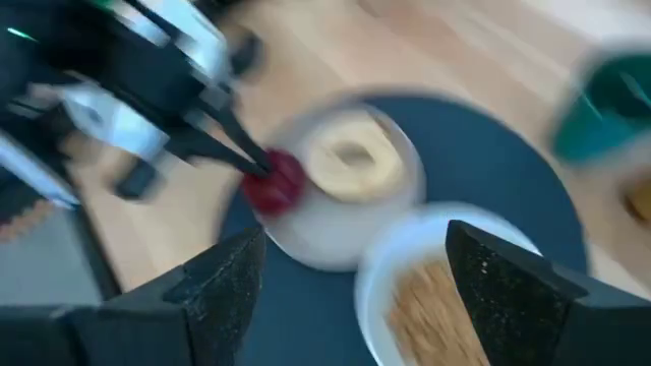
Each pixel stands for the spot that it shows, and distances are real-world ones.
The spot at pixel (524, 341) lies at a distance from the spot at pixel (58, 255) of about 0.553 meters.
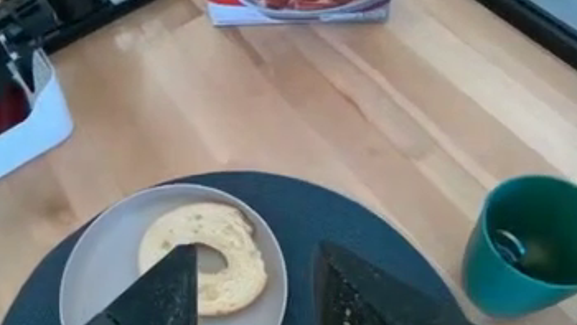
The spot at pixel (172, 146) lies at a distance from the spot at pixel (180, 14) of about 0.191 meters.
